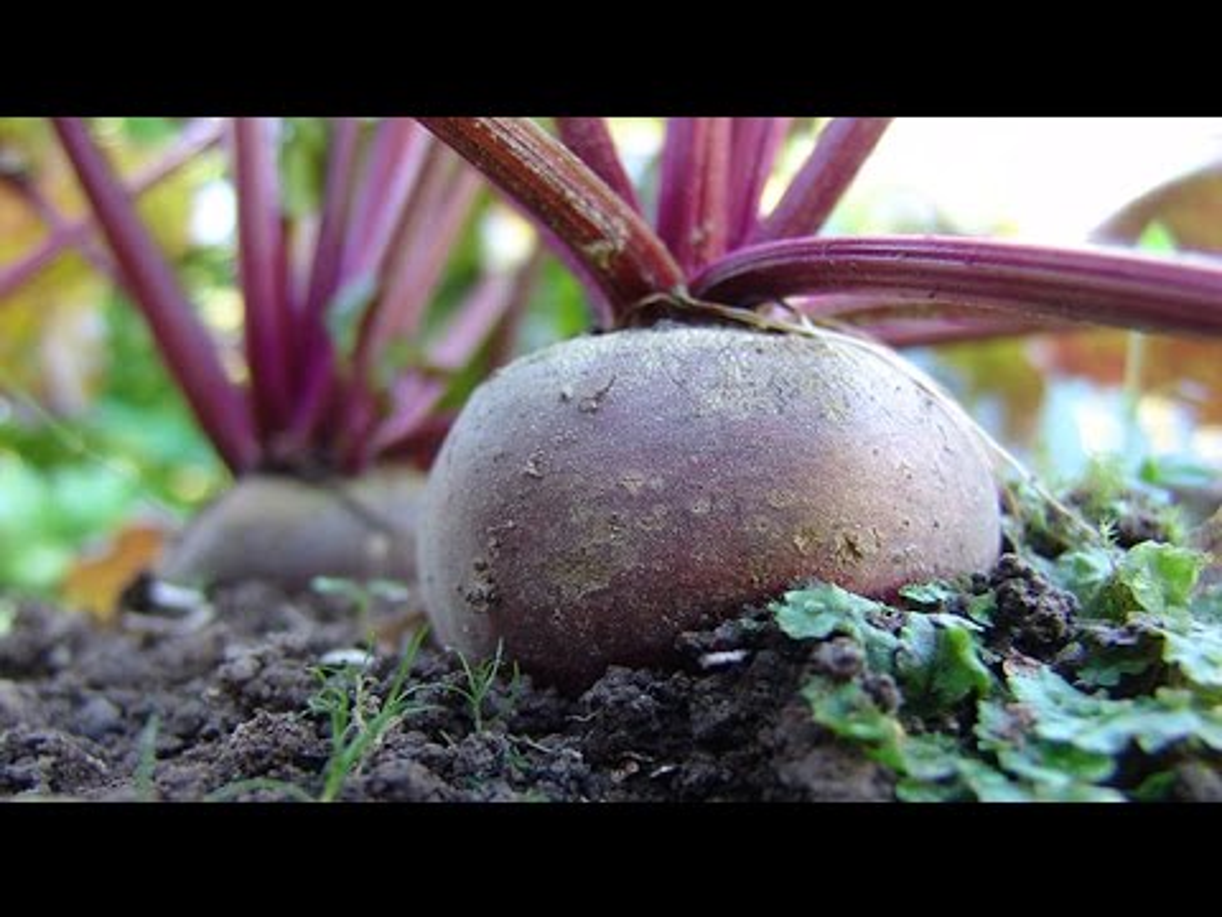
Teleop here, how wide is the purple stalk located at (x=164, y=304) so I can set the jaws? No need to be exact.
=> about 1 cm
Give an estimate of the overall length of the small green seedling located at (x=347, y=722). No need to be exact.
=> about 3 cm
Quick one: depth of the beetroot located at (x=686, y=490)? No need to be exact.
=> about 21 cm
Estimate the distance between the camera and the small green seedling located at (x=347, y=722). No need to be exact.
=> about 21 cm
